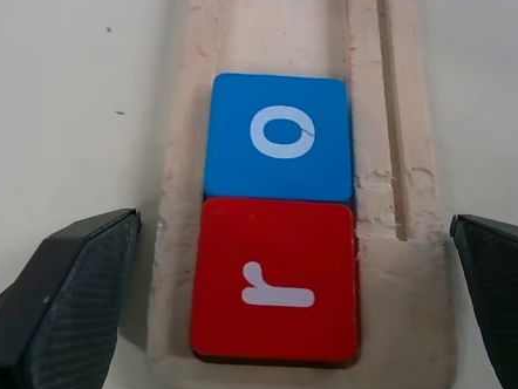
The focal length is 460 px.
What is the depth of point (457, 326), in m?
0.105
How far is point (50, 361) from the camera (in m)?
0.062
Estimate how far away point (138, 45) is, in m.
0.130
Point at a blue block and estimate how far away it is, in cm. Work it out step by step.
Location: (279, 142)
Opposite edges: (209, 134), (350, 140)
Apparent size = √((350 − 209)² + (140 − 134)²) = 141 px
True size ≈ 3.1 cm
Distance = focal length × true size ÷ apparent size = 460 × 3.1 ÷ 141 = 10.1 cm
